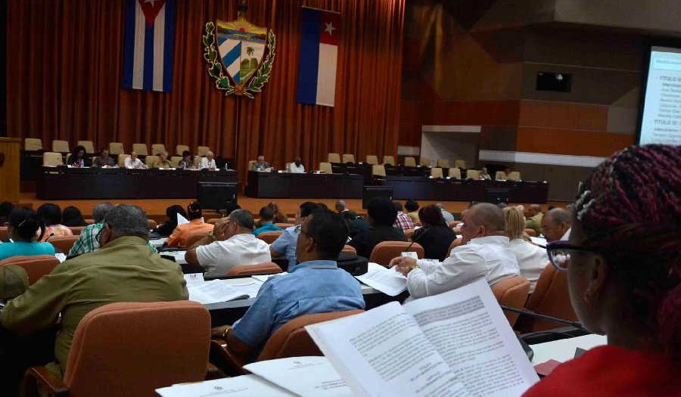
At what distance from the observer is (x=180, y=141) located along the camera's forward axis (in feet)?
51.3

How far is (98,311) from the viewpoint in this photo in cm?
188

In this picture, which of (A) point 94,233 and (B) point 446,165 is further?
(B) point 446,165

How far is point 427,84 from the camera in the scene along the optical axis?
19062 mm

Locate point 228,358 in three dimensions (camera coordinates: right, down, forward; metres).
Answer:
(-0.43, 0.62, 2.43)

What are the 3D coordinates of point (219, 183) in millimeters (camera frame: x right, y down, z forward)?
(-2142, -267, 11031)

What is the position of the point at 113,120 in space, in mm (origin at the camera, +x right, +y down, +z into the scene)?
(-5279, -1816, 14570)

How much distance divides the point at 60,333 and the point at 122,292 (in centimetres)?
30

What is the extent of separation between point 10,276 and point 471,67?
54.9 feet

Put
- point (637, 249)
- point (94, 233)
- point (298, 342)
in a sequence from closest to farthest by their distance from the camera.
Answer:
point (637, 249) → point (298, 342) → point (94, 233)

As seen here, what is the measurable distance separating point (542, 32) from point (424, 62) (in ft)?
12.4

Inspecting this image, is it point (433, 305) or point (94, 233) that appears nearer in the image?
point (433, 305)

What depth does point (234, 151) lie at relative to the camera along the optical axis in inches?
645

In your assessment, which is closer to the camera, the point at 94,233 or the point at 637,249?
the point at 637,249

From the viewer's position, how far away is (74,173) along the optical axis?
10961 mm

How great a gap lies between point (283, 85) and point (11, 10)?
256 inches

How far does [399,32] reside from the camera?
1817 centimetres

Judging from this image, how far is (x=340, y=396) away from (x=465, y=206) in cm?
1325

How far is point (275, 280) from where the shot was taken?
2352 mm

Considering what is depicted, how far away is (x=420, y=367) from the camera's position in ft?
3.38

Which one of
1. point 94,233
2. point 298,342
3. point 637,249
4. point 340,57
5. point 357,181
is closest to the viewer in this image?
point 637,249

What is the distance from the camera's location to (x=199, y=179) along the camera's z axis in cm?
1250

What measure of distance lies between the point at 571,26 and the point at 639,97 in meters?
3.05
